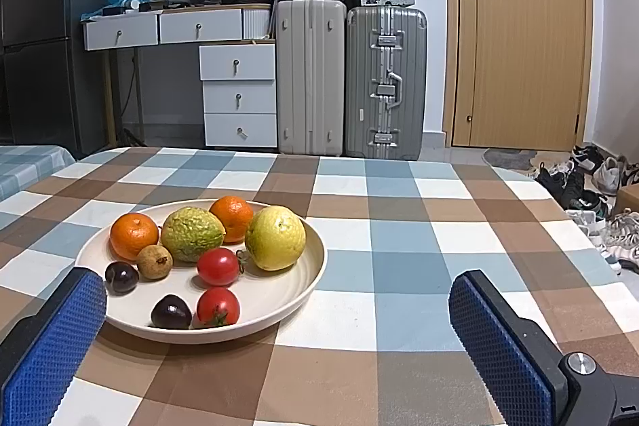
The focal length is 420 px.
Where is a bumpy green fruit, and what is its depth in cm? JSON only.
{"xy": [192, 233], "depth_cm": 32.0}
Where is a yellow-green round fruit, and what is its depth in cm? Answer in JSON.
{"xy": [276, 237], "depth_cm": 31.1}
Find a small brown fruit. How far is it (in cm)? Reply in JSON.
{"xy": [155, 262], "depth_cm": 30.4}
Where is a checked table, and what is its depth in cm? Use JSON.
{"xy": [395, 403], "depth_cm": 19.7}
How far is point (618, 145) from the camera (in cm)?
176.0
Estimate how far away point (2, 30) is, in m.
1.933
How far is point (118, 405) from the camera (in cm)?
19.2
